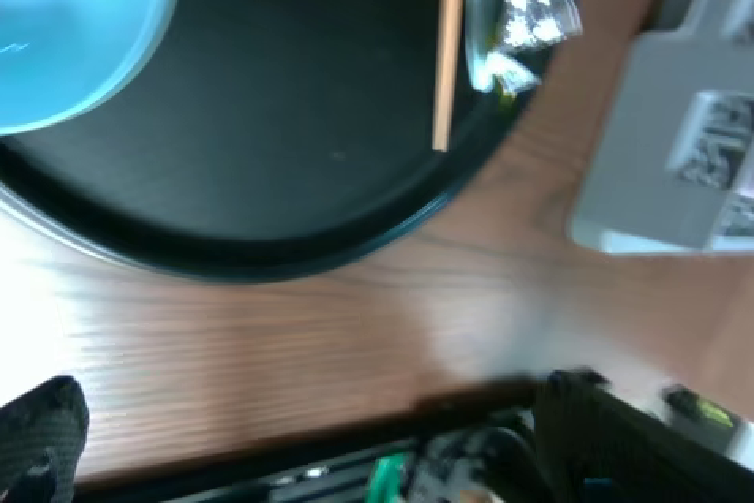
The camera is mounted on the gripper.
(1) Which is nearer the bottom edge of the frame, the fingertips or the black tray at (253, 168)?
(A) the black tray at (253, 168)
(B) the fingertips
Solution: B
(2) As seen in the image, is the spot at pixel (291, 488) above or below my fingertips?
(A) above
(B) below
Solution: B
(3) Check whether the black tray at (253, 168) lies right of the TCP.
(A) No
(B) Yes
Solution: A
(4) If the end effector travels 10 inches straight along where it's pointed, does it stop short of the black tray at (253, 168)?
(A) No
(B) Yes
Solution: A
